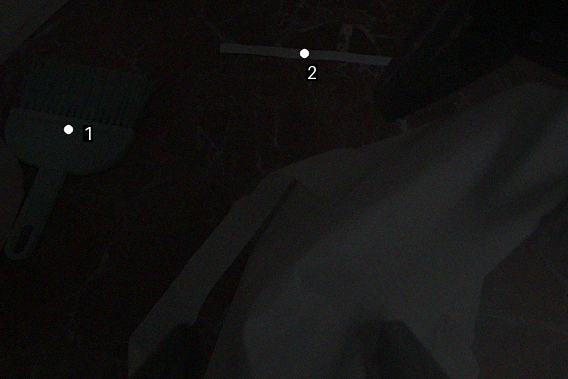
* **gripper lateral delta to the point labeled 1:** left: 8.8 in
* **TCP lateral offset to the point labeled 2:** right: 0.8 in
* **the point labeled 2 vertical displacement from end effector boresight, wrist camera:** up: 0.4 in
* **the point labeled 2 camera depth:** 16.6 in
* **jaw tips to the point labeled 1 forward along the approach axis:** 9.6 in
